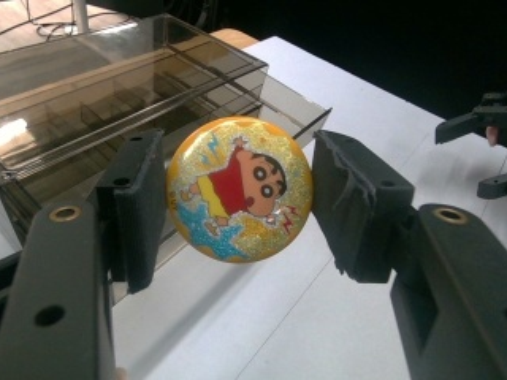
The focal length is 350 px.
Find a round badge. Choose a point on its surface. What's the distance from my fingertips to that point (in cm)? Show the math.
Where the fingertips would meet: at (230, 175), depth ≈ 10.8 cm
Round badge: at (240, 186), depth ≈ 9.3 cm
Ahead = object depth − fingertip depth = 9.3 − 10.8 = -1.5 cm
Right of the fingertips ≈ 0.2 cm
Down from the fingertips ≈ 0.4 cm
Distance = √(ahead² + right² + down²) = √((-1.5)² + 0.2² + 0.4²) = 1.6 cm
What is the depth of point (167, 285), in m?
0.258
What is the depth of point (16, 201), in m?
0.177
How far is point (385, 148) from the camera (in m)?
0.426
